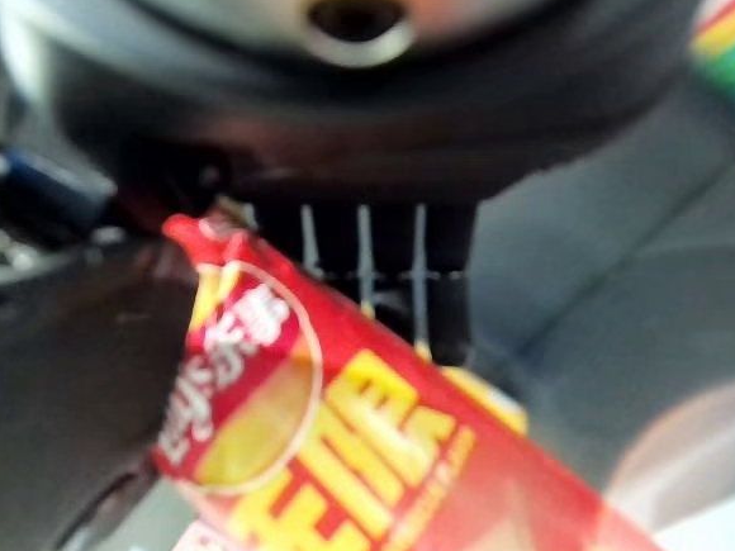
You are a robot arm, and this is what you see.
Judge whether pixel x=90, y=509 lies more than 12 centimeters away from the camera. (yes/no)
no

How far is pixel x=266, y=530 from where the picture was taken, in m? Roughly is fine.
Around 0.08 meters.

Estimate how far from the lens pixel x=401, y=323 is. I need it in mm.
About 112 millimeters.

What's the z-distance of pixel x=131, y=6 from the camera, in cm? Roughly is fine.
About 4 centimeters from the camera.

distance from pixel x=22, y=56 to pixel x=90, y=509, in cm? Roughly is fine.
7 centimeters or so.

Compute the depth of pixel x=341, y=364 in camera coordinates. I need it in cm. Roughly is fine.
Estimated at 8 centimeters.

